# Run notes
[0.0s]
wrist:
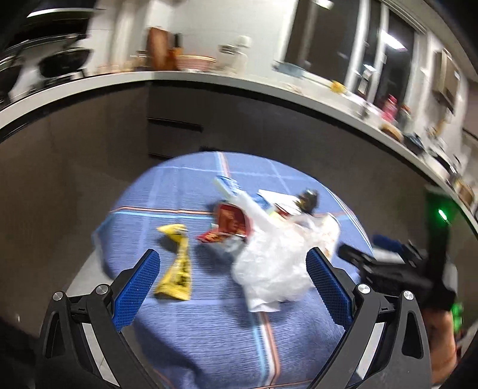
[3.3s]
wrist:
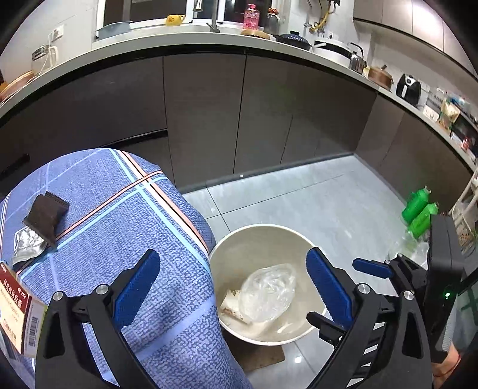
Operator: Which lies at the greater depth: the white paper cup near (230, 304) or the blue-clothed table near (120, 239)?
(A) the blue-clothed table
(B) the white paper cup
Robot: B
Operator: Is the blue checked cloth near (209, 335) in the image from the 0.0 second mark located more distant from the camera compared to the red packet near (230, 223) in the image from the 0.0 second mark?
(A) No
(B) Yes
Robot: A
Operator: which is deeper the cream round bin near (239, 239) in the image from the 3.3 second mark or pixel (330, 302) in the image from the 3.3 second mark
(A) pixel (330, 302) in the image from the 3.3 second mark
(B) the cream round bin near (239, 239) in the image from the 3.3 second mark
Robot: B
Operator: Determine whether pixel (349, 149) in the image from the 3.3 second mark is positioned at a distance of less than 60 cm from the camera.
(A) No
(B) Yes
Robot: A
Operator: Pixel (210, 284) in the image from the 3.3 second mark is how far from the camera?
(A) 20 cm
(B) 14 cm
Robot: B
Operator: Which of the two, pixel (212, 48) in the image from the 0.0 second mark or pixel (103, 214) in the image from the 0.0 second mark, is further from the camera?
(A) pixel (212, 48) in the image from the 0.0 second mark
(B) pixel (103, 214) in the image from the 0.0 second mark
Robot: A
